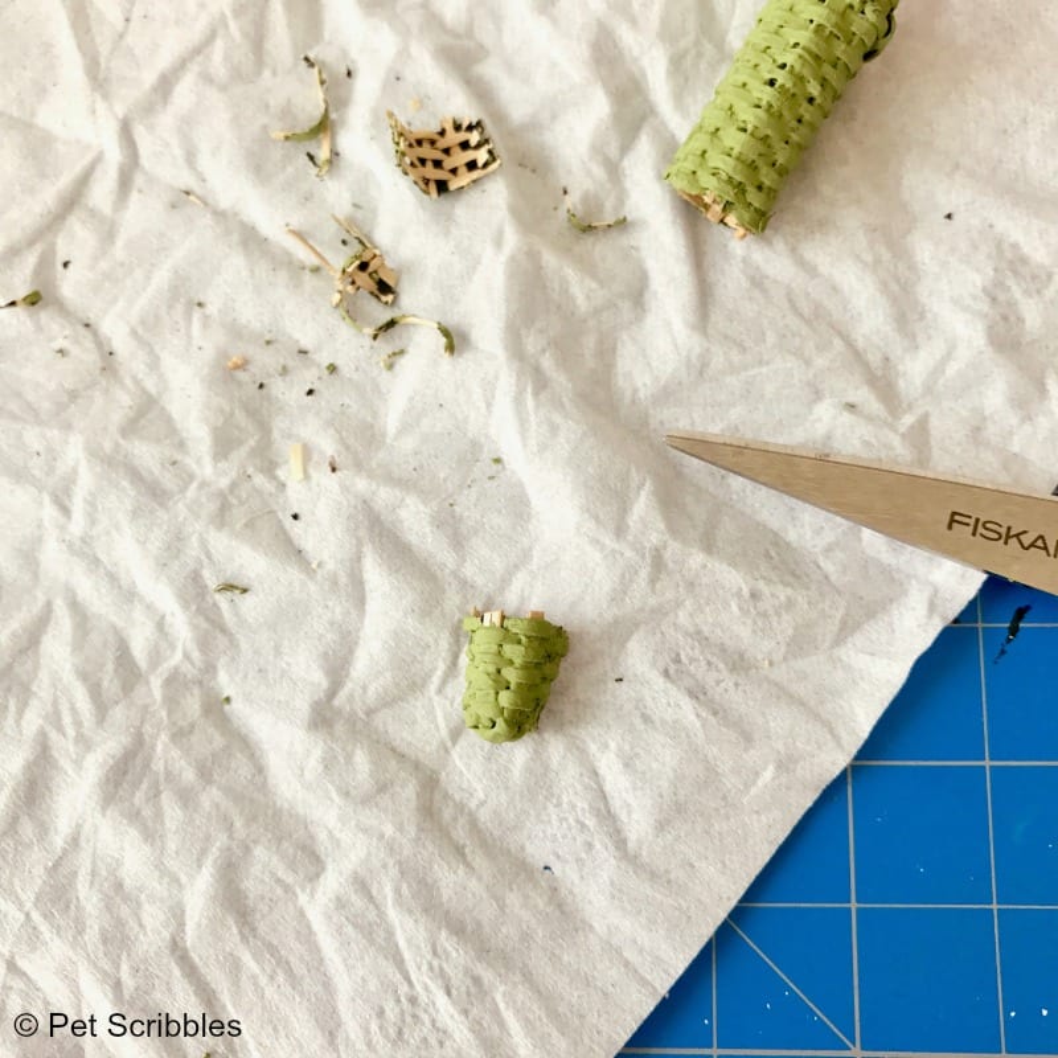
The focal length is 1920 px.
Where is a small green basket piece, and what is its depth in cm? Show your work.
Pixel: (509, 672)
Edges: (492, 741), (529, 611)
Size in the image = sqrt((529 - 492)^2 + (741 - 611)^2) = 135 px
Physical size ≈ 2.4 cm
Distance from the camera = focal length * physical size / size in the image = 1920 * 2.4 / 135 = 34.1 cm
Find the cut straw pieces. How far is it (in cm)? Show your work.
Pixel: (443, 154)
Edges: (394, 148), (499, 160)
Size in the image = sqrt((499 - 394)^2 + (160 - 148)^2) = 106 px
Physical size ≈ 1.9 cm
Distance from the camera = focal length * physical size / size in the image = 1920 * 1.9 / 106 = 34.4 cm
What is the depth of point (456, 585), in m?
0.35
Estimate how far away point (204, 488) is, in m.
0.35
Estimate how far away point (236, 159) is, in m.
0.35
